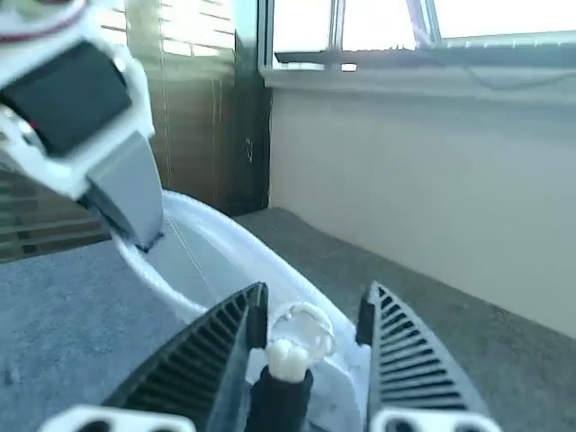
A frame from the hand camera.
Prompt: depth check: the spot at (507, 195) vs the spot at (69, 22), which is farther
Reply in plain English.
Response: The spot at (507, 195) is further.

Prompt: depth of the spot at (226, 208) relative to the spot at (423, 339), how much more
(in metres) Reply in plain English.
Response: Close to 0.71 m.

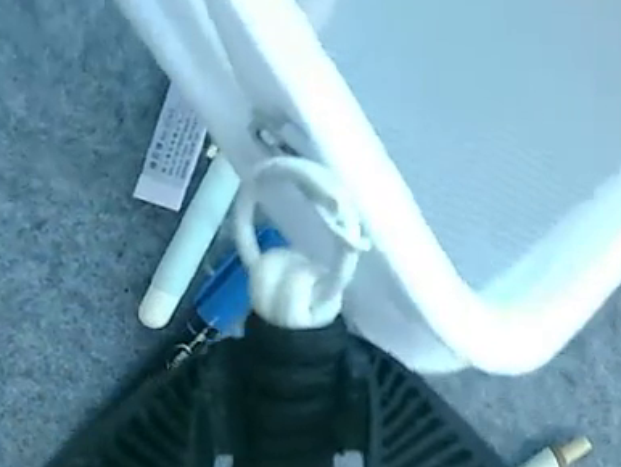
Prompt: depth check: the spot at (311, 388) vs the spot at (126, 376), which is farther
Reply in plain English.
Response: The spot at (126, 376) is further.

Prompt: depth of the spot at (607, 340) relative to the spot at (275, 319), how much more
(in metres) Reply in plain English.
Response: Close to 0.14 m.

